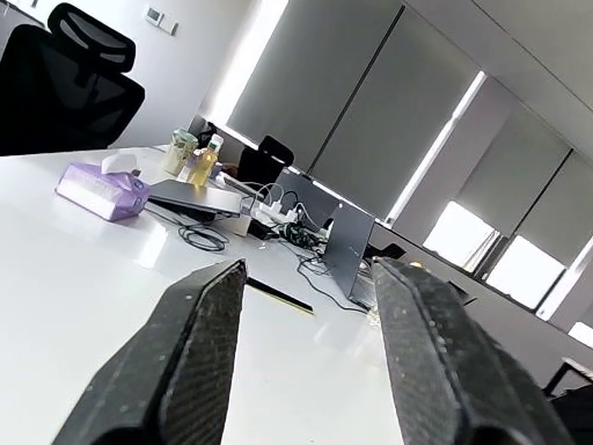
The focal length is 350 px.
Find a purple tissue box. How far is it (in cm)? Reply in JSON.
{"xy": [117, 196], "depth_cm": 58.0}
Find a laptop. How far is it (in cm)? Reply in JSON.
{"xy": [353, 223], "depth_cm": 102.8}
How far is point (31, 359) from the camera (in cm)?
27.3
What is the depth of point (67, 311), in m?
0.342
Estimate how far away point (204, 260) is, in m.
0.661
